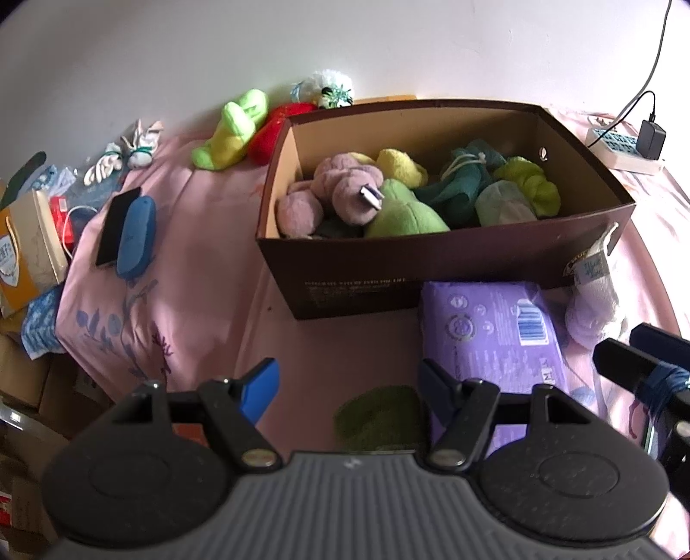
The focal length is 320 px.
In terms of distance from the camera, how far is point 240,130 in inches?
17.47

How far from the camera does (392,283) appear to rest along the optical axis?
239mm

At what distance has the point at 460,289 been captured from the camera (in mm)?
222

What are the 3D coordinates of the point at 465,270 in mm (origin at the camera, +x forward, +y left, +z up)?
(225, -80, 12)

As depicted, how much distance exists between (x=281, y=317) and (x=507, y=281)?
0.207 m

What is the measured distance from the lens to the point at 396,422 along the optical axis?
0.197 metres

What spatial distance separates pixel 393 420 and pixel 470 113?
13.58 inches

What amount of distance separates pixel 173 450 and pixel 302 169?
0.375m

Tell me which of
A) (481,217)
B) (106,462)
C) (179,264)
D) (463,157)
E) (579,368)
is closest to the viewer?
(106,462)

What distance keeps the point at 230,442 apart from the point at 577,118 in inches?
31.00

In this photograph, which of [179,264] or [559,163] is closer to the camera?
[559,163]

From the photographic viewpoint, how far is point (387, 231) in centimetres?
25.1

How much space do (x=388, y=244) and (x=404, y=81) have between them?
1.637 ft

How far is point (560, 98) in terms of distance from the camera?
0.508 metres

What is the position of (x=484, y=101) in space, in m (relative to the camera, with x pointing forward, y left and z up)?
(0.317, -0.155, 0.222)

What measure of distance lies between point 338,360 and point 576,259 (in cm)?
22.9

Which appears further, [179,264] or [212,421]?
[179,264]

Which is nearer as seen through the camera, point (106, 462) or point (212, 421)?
point (106, 462)

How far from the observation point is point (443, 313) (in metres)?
0.212

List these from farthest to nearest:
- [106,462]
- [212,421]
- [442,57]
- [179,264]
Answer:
[442,57], [179,264], [212,421], [106,462]

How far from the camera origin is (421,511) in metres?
0.045

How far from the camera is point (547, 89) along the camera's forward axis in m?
0.499

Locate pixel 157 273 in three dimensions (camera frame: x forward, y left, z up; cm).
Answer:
(35.2, 25.2, 1.7)
